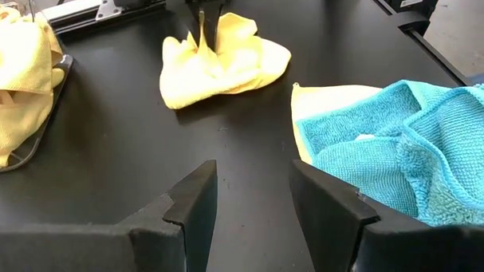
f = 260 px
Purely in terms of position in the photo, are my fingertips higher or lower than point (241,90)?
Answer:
lower
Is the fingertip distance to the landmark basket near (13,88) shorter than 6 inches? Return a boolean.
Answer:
false
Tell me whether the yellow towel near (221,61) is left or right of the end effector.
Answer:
left
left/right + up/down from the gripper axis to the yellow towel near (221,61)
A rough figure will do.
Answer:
left: 2 centimetres / up: 3 centimetres
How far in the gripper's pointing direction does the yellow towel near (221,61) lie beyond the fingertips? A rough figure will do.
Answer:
about 23 centimetres
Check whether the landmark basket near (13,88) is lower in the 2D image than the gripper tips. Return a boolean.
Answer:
false
